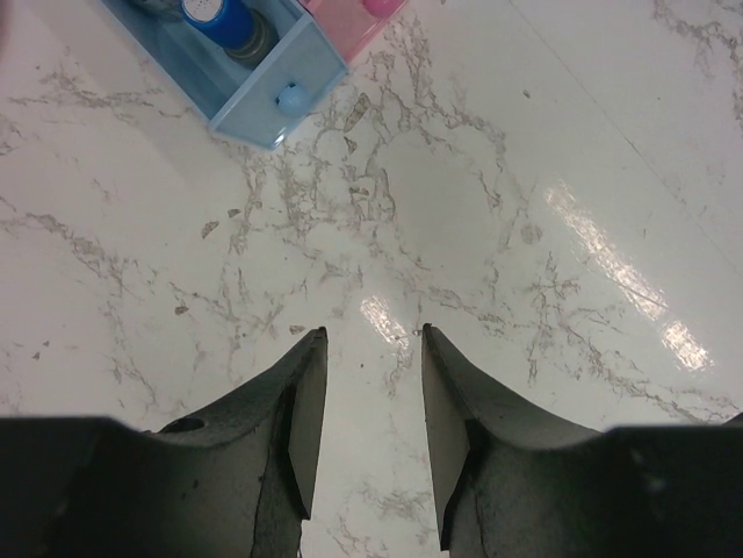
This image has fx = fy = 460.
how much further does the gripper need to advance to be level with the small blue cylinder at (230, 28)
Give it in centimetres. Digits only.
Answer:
17.8
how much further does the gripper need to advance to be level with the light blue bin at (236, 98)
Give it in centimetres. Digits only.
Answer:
13.3
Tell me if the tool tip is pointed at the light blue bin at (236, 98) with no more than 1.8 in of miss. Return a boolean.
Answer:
false
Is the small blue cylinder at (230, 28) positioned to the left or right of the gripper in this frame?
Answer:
left
